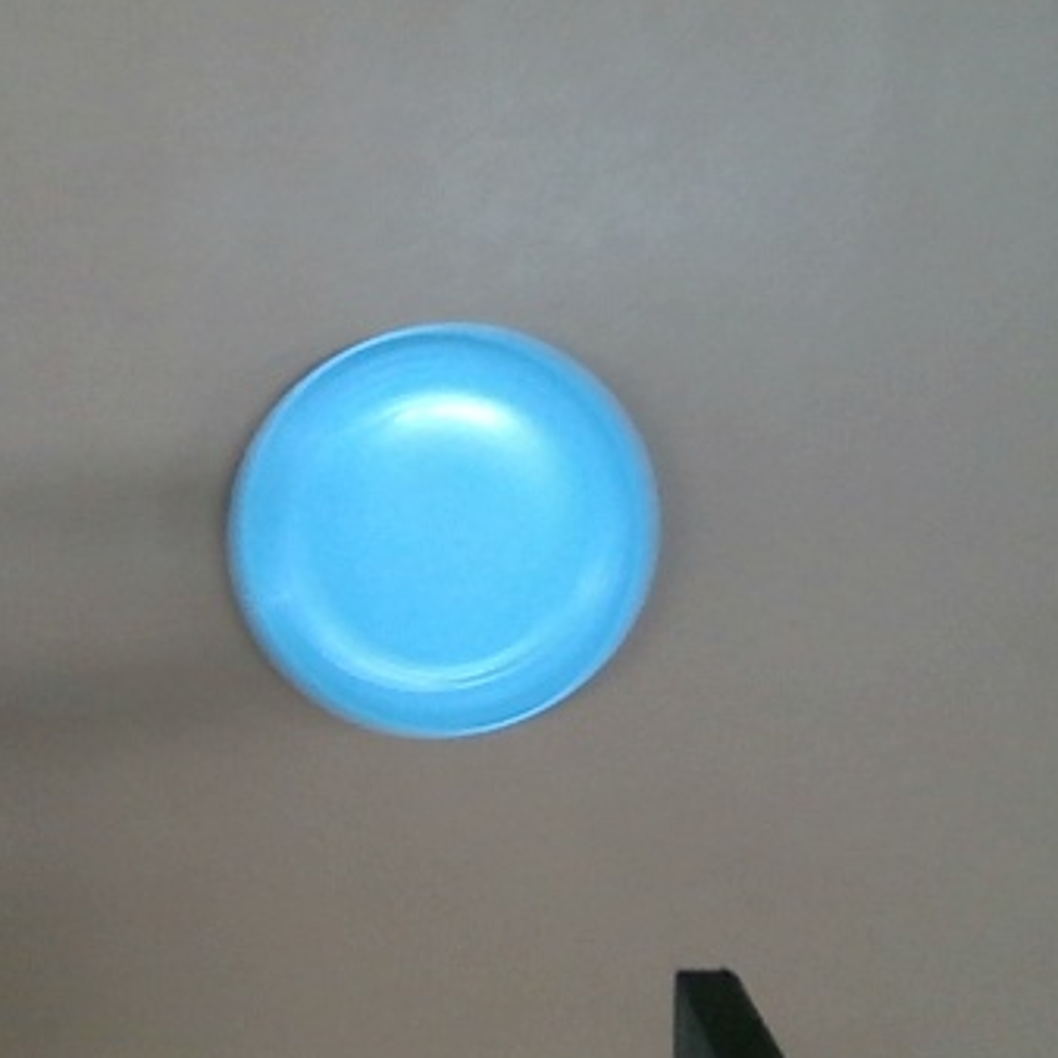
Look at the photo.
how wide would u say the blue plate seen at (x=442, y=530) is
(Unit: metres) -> 0.20 metres
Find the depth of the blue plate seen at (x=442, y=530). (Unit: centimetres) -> 59 centimetres
